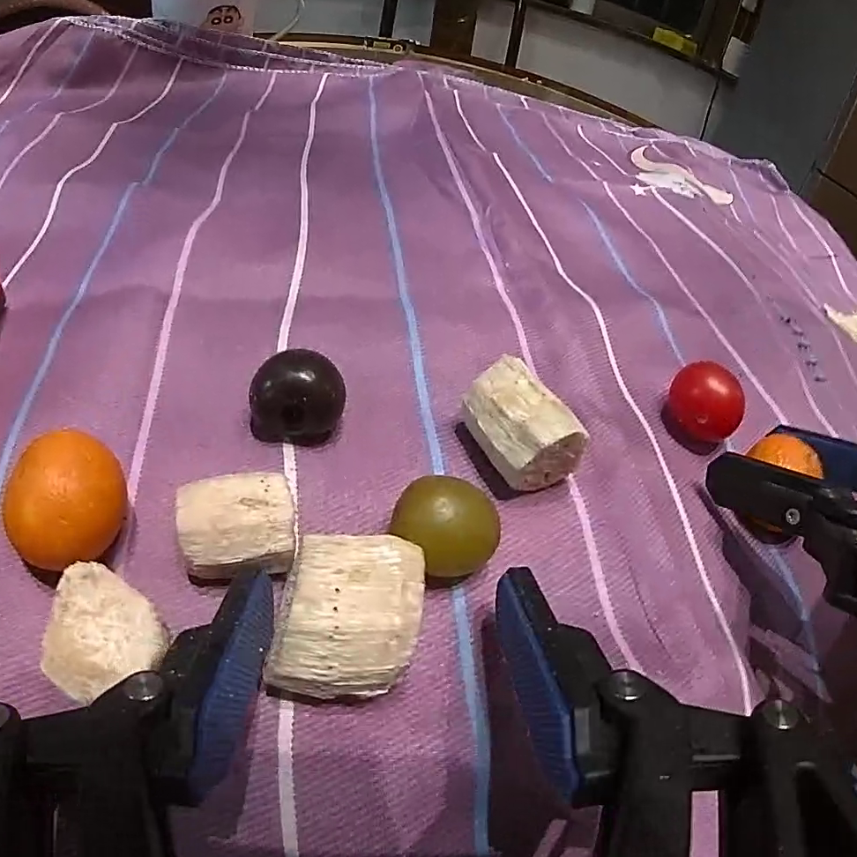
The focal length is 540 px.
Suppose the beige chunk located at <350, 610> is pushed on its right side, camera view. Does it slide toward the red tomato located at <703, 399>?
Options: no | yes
no
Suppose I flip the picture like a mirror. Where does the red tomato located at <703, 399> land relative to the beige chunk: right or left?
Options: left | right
left
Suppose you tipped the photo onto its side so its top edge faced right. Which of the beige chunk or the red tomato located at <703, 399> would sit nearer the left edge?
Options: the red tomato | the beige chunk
the beige chunk
